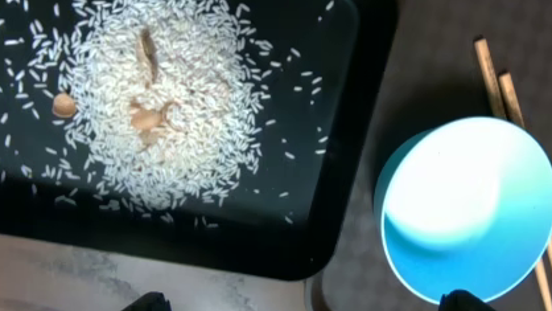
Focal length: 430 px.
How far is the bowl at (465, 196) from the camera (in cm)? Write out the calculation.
Physical size ≈ 11.7 cm
Opposite edges: (445, 124), (492, 298)
Apparent size = √((492 − 445)² + (298 − 124)²) = 180 px
Depth = focal length × physical size ÷ apparent size = 430 × 11.7 ÷ 180 = 27.9 cm
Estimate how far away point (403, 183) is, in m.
0.30
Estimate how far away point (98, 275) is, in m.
0.28
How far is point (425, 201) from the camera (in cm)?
30.4
